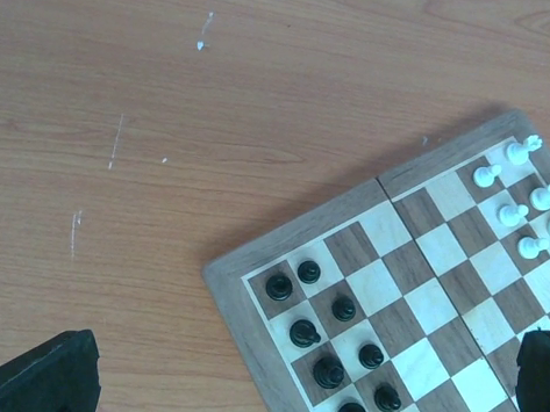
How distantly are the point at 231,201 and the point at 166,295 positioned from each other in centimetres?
8.2

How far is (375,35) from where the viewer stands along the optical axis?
398mm

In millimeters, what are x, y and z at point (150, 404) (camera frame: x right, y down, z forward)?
(-81, 131, 306)

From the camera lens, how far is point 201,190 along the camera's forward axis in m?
0.349

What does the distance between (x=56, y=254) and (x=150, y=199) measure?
0.075 meters

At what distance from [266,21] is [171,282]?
23.5 cm

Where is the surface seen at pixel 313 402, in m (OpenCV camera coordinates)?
(0.025, 0.125, 0.289)

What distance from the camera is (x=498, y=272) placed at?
0.319 m

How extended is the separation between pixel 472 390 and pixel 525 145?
0.181 m

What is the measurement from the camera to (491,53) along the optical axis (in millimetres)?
401

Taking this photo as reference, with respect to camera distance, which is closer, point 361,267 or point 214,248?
point 361,267

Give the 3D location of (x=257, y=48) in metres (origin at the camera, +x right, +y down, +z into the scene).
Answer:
(-0.015, -0.135, 0.387)

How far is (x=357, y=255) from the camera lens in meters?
0.317

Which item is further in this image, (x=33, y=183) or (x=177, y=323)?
(x=33, y=183)

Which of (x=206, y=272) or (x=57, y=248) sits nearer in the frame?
(x=206, y=272)

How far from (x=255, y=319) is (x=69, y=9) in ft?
0.982

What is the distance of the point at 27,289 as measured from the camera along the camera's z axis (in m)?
0.322

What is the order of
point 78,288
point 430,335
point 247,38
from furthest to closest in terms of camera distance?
point 247,38 > point 78,288 > point 430,335

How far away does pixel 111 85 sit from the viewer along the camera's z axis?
0.369m

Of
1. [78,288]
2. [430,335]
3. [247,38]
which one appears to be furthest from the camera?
[247,38]

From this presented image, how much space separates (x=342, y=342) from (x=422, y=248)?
0.289ft

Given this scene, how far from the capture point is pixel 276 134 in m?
0.366

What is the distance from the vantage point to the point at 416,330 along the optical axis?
305 millimetres
